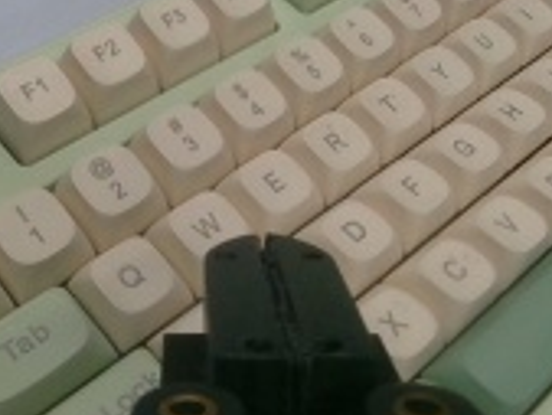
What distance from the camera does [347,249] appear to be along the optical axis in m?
0.14

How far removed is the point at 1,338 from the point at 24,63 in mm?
62

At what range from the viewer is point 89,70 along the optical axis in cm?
15.2

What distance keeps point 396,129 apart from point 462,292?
4.3 cm

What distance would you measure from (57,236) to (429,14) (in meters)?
0.11

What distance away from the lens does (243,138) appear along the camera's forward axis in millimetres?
156

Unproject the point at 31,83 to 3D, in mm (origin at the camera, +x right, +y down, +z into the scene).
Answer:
(-52, -26, 146)

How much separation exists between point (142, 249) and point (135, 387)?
0.091 ft

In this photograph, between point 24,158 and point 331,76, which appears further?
point 331,76

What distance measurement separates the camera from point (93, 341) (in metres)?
0.12

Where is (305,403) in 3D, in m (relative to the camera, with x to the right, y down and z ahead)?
(0.003, 0.020, 0.073)

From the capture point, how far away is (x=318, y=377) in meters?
0.07

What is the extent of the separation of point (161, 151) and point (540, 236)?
81 mm

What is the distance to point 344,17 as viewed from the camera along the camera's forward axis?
0.18 metres

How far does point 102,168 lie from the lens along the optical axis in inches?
5.53

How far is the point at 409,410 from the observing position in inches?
2.69

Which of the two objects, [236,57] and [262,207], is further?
[236,57]

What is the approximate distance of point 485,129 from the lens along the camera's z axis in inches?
6.94

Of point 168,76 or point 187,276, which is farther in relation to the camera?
point 168,76

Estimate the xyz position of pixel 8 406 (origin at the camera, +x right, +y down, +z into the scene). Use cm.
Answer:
(-4.5, 3.3, 11.2)

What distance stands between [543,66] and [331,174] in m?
0.07
